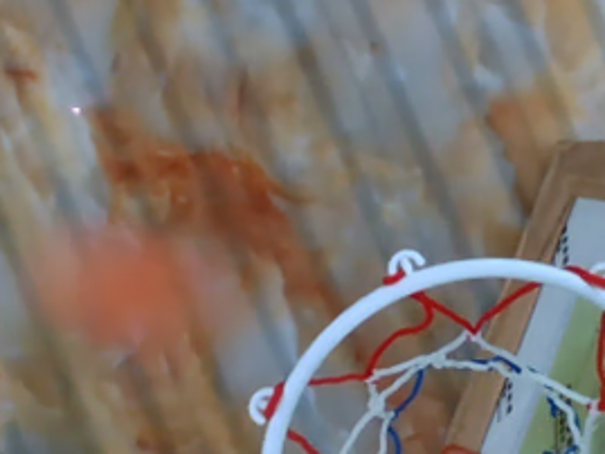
Estimate, in the real 3D scene, the distance from the spot at (x=52, y=419) to the spot at (x=311, y=131).
A: 22.4 cm
B: 10.3 cm
C: 48.7 cm
D: 4.7 cm

A

How far away does the spot at (x=52, y=419) sit from the point where this was shot?
A: 42.2 cm
B: 29.0 cm
C: 61.3 cm
D: 20.0 cm

C

Please report the distance between the lens and the spot at (x=250, y=407).
A: 27.8 cm
B: 58.5 cm
C: 13.2 cm

B

Depth of the spot at (x=394, y=239) from the viewer?
A: 247.7 cm
B: 119.8 cm
C: 57.9 cm

C

What's the distance from my viewpoint to the spot at (x=244, y=189)?
A: 97.9 cm
B: 59.7 cm

B

